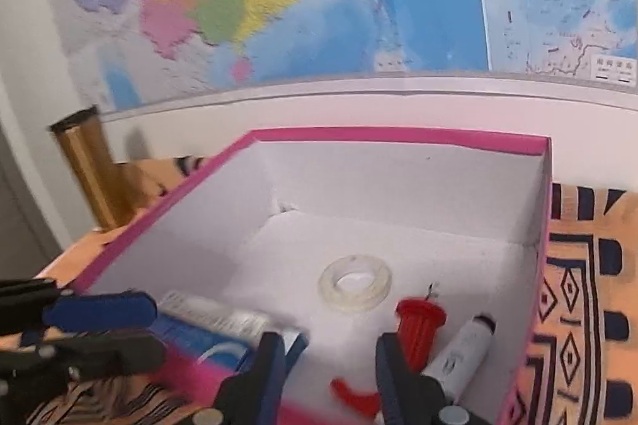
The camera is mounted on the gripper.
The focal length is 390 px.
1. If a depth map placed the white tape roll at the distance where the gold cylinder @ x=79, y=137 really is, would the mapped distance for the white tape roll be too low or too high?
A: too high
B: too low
A
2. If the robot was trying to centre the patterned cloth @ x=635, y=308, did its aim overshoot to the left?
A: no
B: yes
B
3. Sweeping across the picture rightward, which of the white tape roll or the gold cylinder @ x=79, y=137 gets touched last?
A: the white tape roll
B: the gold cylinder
A
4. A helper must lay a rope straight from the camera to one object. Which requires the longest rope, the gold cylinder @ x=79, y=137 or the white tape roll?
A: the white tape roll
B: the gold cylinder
B
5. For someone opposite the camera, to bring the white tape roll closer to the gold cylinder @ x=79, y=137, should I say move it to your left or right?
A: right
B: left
A
